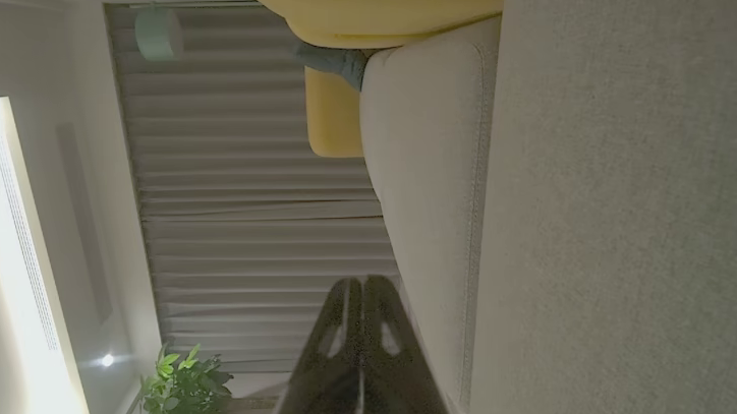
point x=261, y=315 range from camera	4.11m
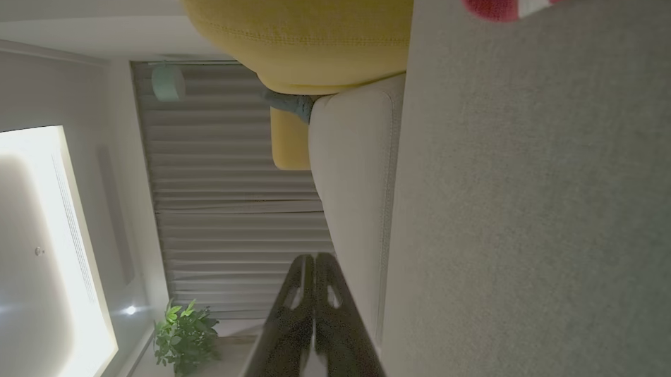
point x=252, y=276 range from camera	4.02m
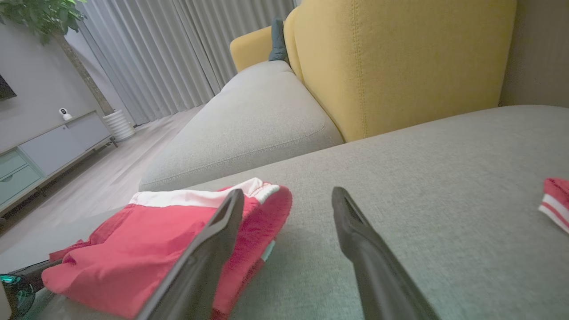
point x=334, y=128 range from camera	0.55m
